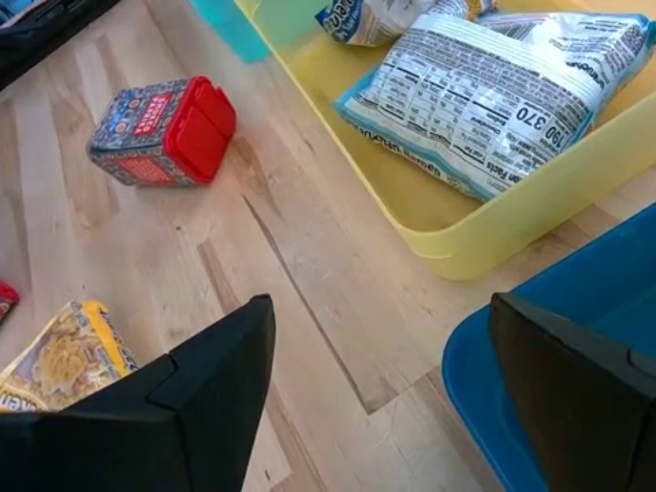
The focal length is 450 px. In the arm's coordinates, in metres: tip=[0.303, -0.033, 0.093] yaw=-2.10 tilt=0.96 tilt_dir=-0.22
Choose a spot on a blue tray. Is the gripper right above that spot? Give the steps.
Blue tray: pixel (640, 286)
Going straight down, the gripper lands at: (431, 358)
Offset right in the image ≈ 0.075 m
Offset up in the image ≈ 0.037 m
Image right, in the arm's axes = (cos(yaw), sin(yaw)) = (cos(-2.10), sin(-2.10)) = (-0.505, -0.863)
Image up, in the arm's axes = (-sin(yaw), cos(yaw)) = (0.863, -0.505)
Move = offset right · image right + offset up · image up = 0.075 · (-0.505, -0.863) + 0.037 · (0.863, -0.505) = (-0.006, -0.083) m
Goal = tip + move = (0.303, -0.033) + (-0.006, -0.083) = (0.297, -0.116) m
Length of the move = √((-0.006)² + (-0.083)²) = 0.083 m
Lined up (within 0.02 m)? 0.083 ≥ 0.02, so no
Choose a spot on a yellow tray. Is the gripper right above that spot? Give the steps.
Yellow tray: pixel (463, 234)
Going straight down, the gripper lands at: (431, 358)
Offset right in the image ≈ 0.014 m
Offset up in the image ≈ 0.047 m
Image right, in the arm's axes = (cos(yaw), sin(yaw)) = (cos(-2.10), sin(-2.10)) = (-0.505, -0.863)
Image up, in the arm's axes = (-sin(yaw), cos(yaw)) = (0.863, -0.505)
Move = offset right · image right + offset up · image up = 0.014 · (-0.505, -0.863) + 0.047 · (0.863, -0.505) = (0.033, -0.036) m
Goal = tip + move = (0.303, -0.033) + (0.033, -0.036) = (0.336, -0.069) m
Length of the move = √(0.033² + (-0.036)²) = 0.049 m
Lined up (within 0.02 m)? 0.049 ≥ 0.02, so no
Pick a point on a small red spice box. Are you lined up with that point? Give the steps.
Small red spice box: pixel (159, 141)
Going straight down, the gripper lands at: (431, 358)
Offset right in the image ≈ -0.163 m
Offset up in the image ≈ 0.160 m
Image right, in the arm's axes = (cos(yaw), sin(yaw)) = (cos(-2.10), sin(-2.10)) = (-0.505, -0.863)
Image up, in the arm's axes = (-sin(yaw), cos(yaw)) = (0.863, -0.505)
Move = offset right · image right + offset up · image up = -0.163 · (-0.505, -0.863) + 0.160 · (0.863, -0.505) = (0.220, 0.060) m
Goal = tip + move = (0.303, -0.033) + (0.220, 0.060) = (0.523, 0.027) m
Length of the move = √(0.220² + 0.060²) = 0.228 m
Lined up (within 0.02 m)? 0.228 ≥ 0.02, so no
